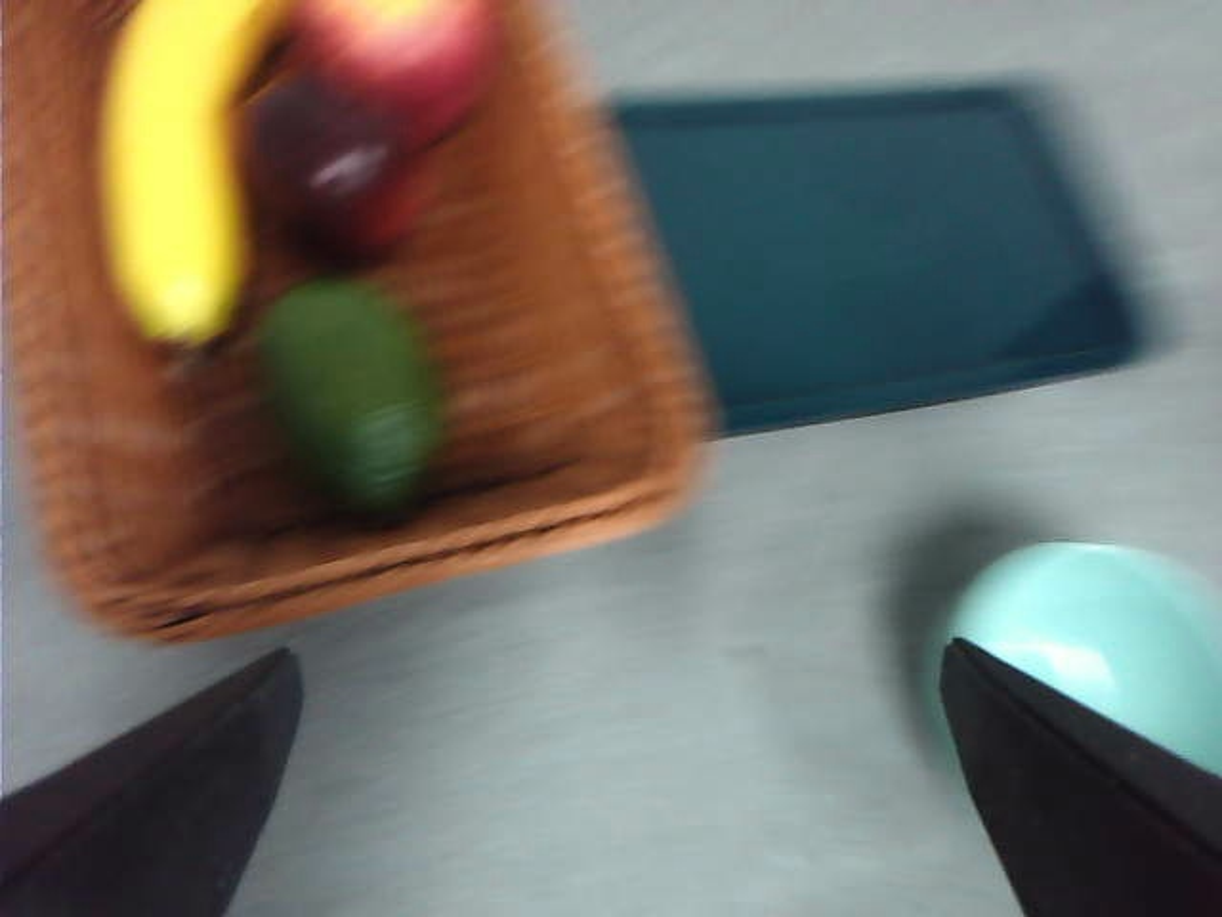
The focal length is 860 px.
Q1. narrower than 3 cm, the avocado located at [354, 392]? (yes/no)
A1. No

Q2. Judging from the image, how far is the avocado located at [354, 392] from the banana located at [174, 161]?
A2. It's about 10.1 cm.

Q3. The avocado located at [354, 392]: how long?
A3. Roughly 7.8 cm at its longest.

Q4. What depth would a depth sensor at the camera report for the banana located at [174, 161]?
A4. Estimated at 28.6 cm.

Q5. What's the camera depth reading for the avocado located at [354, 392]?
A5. About 27.1 cm.

